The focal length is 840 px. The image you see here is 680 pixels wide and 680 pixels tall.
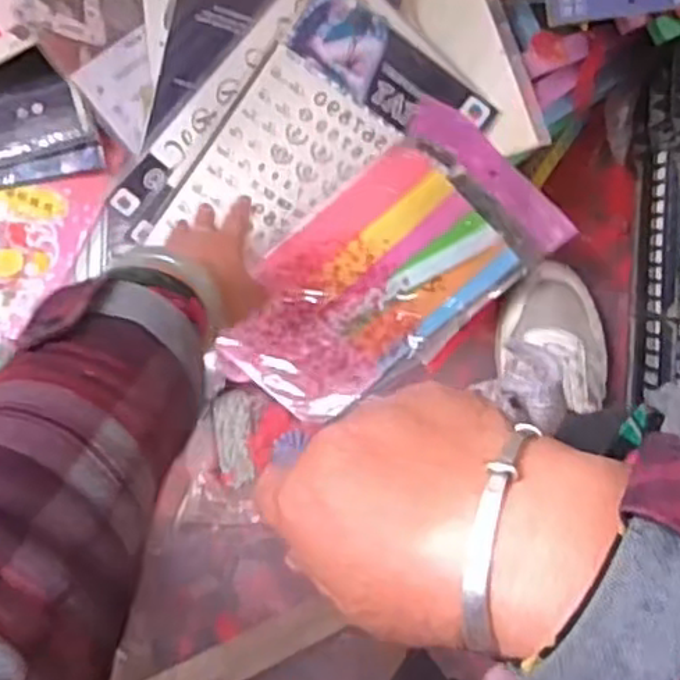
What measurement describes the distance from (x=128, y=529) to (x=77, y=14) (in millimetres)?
435

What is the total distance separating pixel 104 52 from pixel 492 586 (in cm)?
54.8

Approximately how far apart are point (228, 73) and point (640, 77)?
347 millimetres

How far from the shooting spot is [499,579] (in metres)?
0.235

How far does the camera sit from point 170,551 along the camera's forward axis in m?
0.758

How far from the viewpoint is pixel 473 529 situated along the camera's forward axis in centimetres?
24.0

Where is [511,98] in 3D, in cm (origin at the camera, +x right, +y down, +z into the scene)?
(12.8, -18.1, 59.9)

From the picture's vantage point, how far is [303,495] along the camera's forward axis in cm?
27.9

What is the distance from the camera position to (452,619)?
243 mm

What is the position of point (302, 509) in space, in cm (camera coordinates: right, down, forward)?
(-1.0, 5.1, 27.9)

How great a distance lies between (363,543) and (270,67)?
45.3 centimetres

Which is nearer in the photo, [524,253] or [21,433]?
[21,433]

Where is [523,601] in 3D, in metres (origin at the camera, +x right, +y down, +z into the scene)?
(0.050, 0.068, 0.233)

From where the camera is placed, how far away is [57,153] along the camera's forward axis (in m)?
0.685

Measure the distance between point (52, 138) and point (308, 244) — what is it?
0.221 metres

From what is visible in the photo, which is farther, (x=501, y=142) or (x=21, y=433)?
(x=501, y=142)

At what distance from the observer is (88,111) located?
67.5 cm

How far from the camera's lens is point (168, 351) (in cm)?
43.1

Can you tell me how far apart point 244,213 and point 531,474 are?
0.406 m

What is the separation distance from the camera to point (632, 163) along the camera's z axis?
0.729 m
